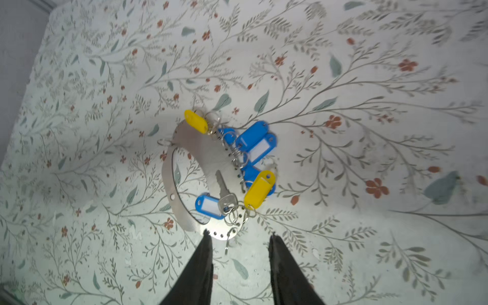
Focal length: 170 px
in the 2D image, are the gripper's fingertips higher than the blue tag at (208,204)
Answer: no
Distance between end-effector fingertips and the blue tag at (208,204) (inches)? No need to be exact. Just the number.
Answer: 5
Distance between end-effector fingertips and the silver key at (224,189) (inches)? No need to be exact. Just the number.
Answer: 5
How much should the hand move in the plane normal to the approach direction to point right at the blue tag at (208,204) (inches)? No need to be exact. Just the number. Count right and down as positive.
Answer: [-2, 3]
